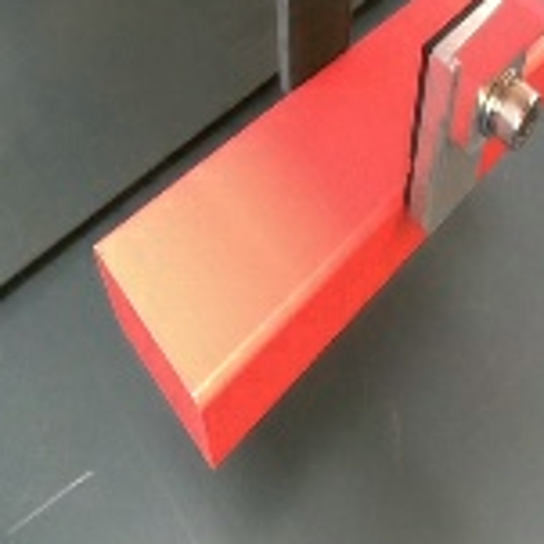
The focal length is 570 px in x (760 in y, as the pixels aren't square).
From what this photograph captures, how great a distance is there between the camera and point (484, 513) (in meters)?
0.197

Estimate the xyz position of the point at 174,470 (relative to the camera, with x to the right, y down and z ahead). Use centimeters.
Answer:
(-3.4, 5.3, 21.0)

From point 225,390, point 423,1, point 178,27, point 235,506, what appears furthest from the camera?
point 178,27

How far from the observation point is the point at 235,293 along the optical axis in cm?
13.4

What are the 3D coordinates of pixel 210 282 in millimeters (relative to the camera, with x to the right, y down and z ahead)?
(-14, 2, 135)

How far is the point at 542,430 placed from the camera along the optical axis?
0.207 m

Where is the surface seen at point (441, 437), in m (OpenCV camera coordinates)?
(0.064, 0.047, 0.209)

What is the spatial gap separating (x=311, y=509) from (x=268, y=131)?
0.104 m

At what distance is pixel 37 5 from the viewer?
0.228 m

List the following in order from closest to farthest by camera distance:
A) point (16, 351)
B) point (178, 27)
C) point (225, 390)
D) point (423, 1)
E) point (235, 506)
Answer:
point (225, 390) → point (423, 1) → point (235, 506) → point (16, 351) → point (178, 27)

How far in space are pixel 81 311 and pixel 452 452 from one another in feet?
0.500

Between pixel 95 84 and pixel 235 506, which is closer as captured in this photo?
pixel 235 506

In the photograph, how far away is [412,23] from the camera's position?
176 millimetres

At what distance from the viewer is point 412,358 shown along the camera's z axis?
0.222m

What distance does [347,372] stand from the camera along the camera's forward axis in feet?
0.726

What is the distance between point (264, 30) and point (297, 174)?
0.142 meters

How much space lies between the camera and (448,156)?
0.129m

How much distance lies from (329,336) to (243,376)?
0.031 meters

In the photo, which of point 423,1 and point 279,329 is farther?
point 423,1

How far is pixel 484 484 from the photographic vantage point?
7.90 inches

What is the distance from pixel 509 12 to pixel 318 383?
135 mm

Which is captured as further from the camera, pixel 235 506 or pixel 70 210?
pixel 70 210
